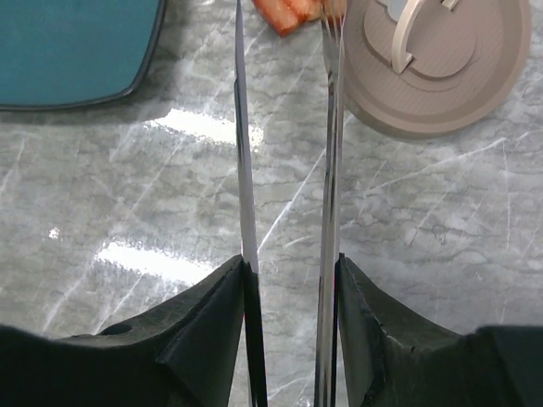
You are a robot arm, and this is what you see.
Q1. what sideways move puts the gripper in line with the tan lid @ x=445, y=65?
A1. Right: 8.4 centimeters.

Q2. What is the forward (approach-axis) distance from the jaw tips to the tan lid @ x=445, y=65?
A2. Around 11.7 centimeters.

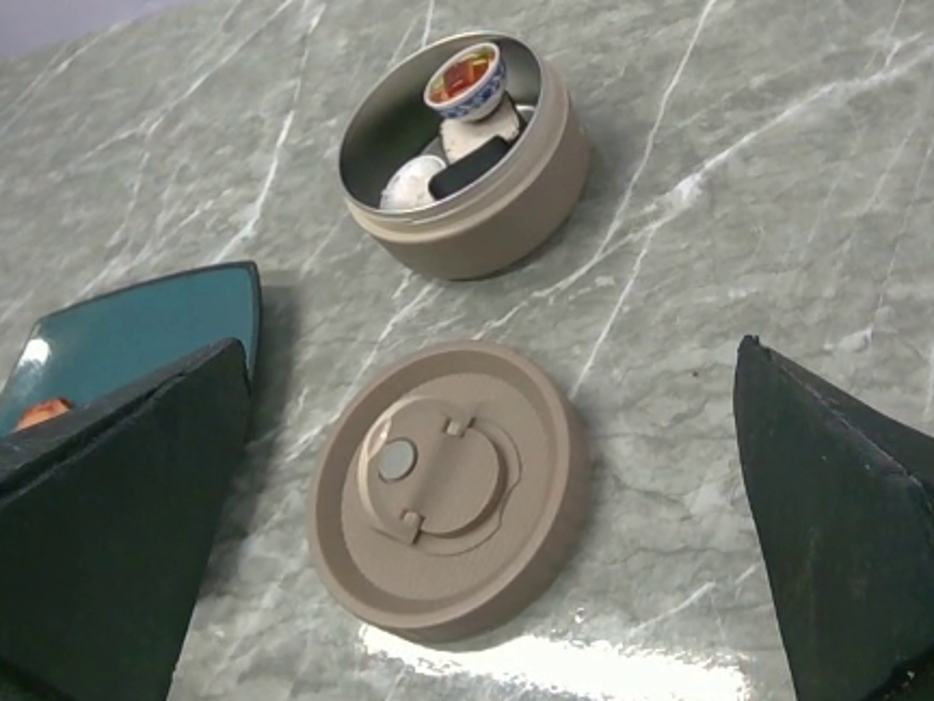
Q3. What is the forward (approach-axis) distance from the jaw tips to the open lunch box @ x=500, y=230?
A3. Around 16.2 centimeters.

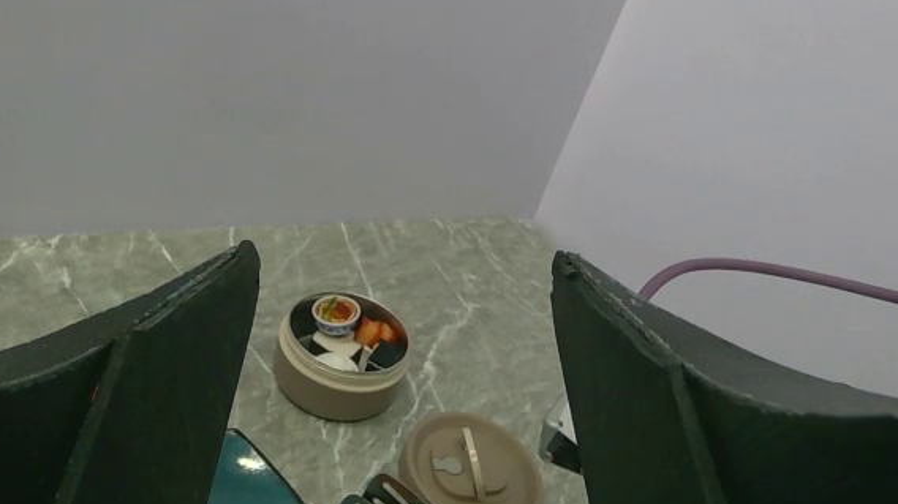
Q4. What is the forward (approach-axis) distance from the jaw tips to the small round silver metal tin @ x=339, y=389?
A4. Around 10.6 centimeters.

